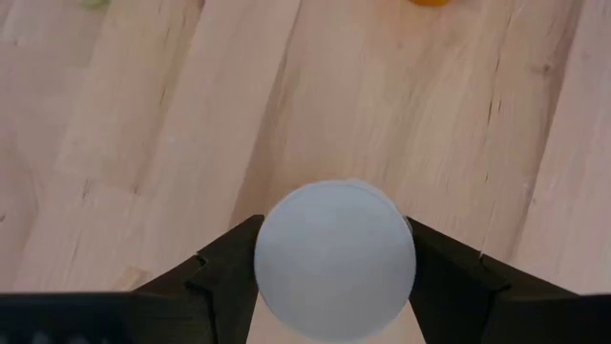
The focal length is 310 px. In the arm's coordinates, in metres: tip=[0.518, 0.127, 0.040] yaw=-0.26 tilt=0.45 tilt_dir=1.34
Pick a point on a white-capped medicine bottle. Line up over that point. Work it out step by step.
White-capped medicine bottle: pixel (335, 259)
Spot straight below the gripper: (335, 226)
Offset right in the image ≈ -0.002 m
Offset up in the image ≈ -0.007 m
Image right, in the arm's axes = (cos(yaw), sin(yaw)) = (cos(-0.26), sin(-0.26)) = (0.966, -0.257)
Image up, in the arm's axes = (-sin(yaw), cos(yaw)) = (0.257, 0.966)
Move = offset right × image right + offset up × image up = -0.002 × (0.966, -0.257) + (-0.007) × (0.257, 0.966) = (-0.004, -0.006) m
Target = tip + move = (0.518, 0.127) + (-0.004, -0.006) = (0.514, 0.121) m
Length of the move = √((-0.004)² + (-0.006)²) = 0.007 m
Lined up already (within 0.02 m)? 0.007 < 0.02, so yes
